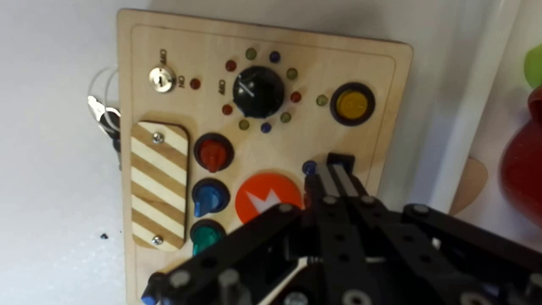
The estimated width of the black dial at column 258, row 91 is 0.026 meters.
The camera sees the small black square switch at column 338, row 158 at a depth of 0.171 meters.
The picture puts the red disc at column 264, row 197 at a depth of 0.181 meters.
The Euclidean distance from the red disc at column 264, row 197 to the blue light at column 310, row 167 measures 0.032 meters.
